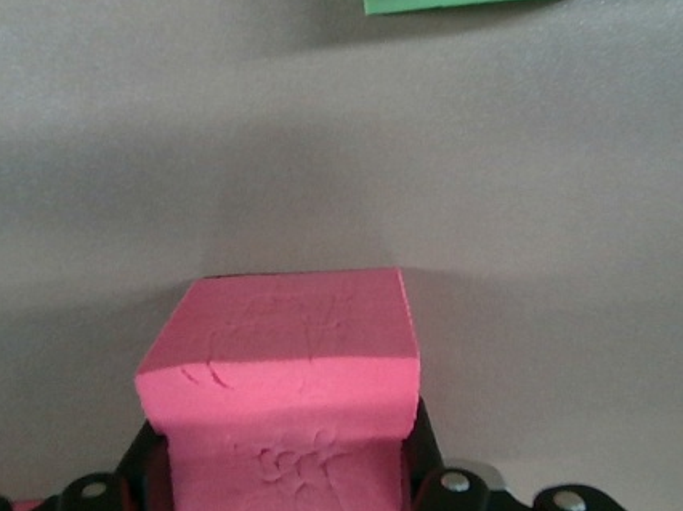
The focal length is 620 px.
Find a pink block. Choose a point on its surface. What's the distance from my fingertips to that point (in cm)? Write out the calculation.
Where the fingertips would meet: pixel (289, 425), depth ~ 16.4 cm
Pink block: pixel (279, 380), depth ~ 12.9 cm
Ahead = object depth - fingertip depth = 12.9 - 16.4 = -3.5 cm
Right of the fingertips ~ 0.0 cm
Down from the fingertips ~ -2.2 cm
Distance = sqrt(ahead**2 + right**2 + down**2) = sqrt((-3.5)**2 + 0.0**2 + (-2.2)**2) = 4.1 cm
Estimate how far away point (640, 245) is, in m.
0.180
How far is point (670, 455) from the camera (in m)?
0.192
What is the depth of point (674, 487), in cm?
19.4
